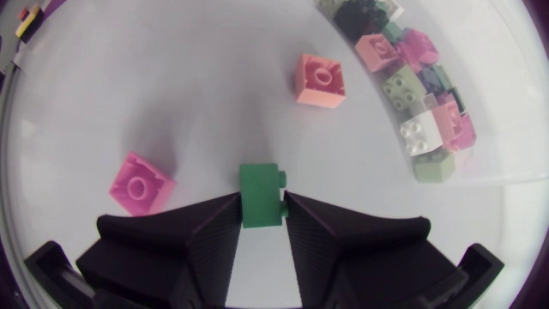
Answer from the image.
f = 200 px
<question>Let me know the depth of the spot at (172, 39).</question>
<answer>14.2 centimetres</answer>
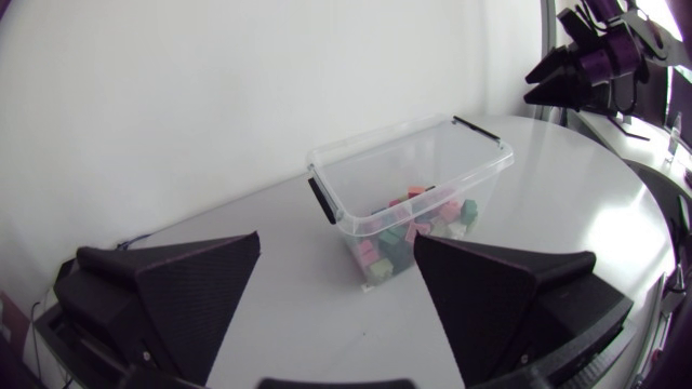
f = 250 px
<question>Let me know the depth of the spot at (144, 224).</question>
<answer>52.4 centimetres</answer>
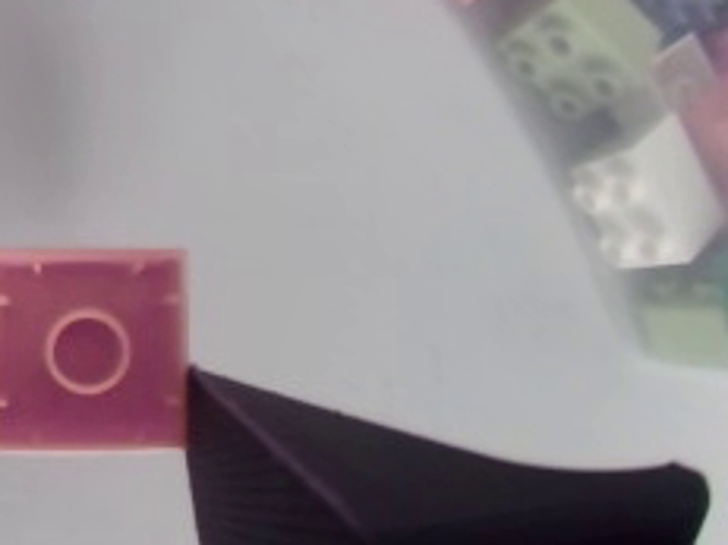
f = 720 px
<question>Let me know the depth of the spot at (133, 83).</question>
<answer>14.9 centimetres</answer>
